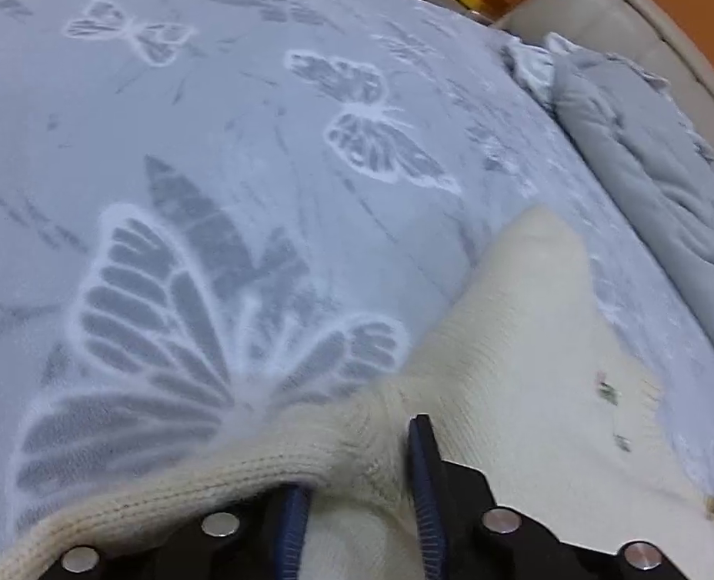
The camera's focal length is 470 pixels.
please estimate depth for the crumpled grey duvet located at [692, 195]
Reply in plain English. Approximately 30.5 inches.
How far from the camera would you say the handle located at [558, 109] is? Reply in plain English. I'd need a view that shows the handle, and this one doesn't.
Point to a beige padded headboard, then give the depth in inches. [615, 12], 45.9 inches
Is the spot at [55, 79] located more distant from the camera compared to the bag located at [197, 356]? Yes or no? The camera can't see the bag from here.
